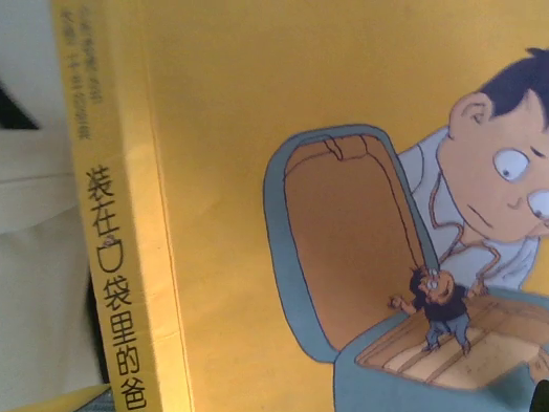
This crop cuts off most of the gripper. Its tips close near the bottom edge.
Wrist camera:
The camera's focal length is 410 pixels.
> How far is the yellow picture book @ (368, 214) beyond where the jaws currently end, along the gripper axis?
approx. 26 mm
